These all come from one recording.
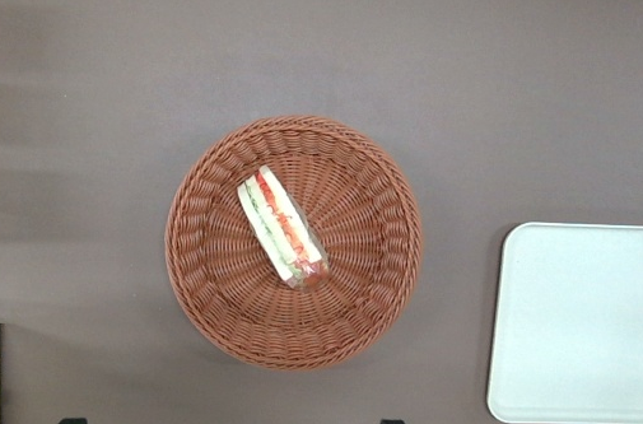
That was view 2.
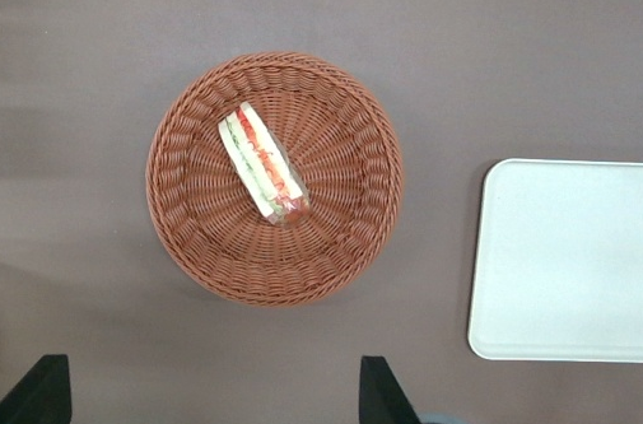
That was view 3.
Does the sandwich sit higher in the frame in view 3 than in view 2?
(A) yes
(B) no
A

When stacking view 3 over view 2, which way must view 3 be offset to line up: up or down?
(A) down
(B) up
A

